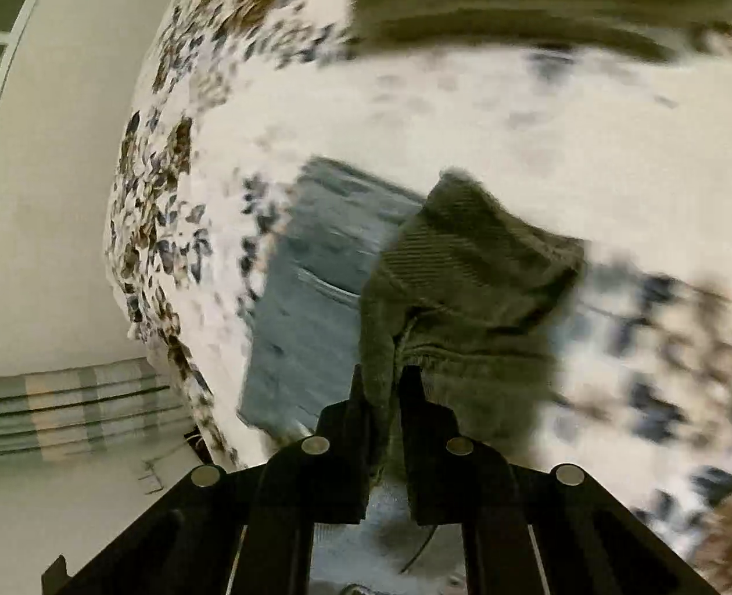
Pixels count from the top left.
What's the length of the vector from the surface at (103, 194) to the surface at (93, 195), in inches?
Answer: approx 1.6in
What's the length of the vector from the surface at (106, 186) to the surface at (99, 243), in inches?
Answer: approx 7.8in
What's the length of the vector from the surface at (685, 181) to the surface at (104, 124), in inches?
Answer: approx 54.4in
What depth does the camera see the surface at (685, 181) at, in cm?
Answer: Around 8.9cm.
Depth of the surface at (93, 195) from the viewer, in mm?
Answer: Roughly 920mm from the viewpoint.
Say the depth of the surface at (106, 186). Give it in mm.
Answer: The surface at (106, 186) sits about 950mm away.
